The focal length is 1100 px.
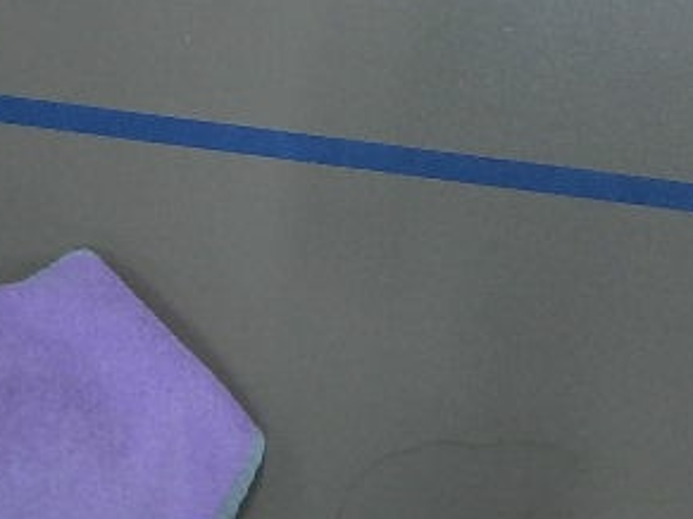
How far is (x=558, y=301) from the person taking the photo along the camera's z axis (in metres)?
0.37

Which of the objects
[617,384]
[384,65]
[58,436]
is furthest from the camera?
[384,65]

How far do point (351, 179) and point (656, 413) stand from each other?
130mm

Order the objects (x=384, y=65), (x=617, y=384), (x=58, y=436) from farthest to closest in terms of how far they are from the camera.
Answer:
(x=384, y=65)
(x=617, y=384)
(x=58, y=436)

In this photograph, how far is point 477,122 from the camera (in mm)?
382

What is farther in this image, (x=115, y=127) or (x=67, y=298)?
(x=115, y=127)

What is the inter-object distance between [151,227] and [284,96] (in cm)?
6.5

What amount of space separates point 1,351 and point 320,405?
0.328 feet

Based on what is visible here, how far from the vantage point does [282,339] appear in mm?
382

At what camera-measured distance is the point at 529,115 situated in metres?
0.38

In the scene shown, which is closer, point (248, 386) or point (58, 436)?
point (58, 436)

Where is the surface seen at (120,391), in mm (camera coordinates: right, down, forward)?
(-69, 40, 358)

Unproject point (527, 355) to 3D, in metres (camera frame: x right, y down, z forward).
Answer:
(0.060, 0.032, 0.367)

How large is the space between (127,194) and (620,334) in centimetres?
17.7

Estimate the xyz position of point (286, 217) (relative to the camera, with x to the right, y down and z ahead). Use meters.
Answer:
(-0.020, -0.015, 0.388)

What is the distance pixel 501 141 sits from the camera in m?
0.38

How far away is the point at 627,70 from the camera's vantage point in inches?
14.78

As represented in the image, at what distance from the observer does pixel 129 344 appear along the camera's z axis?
14.41 inches

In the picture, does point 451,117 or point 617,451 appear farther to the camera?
point 451,117

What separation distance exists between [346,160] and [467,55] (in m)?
0.06

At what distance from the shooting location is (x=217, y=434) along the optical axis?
1.194 feet

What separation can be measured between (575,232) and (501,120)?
47mm

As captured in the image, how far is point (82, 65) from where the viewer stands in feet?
1.34
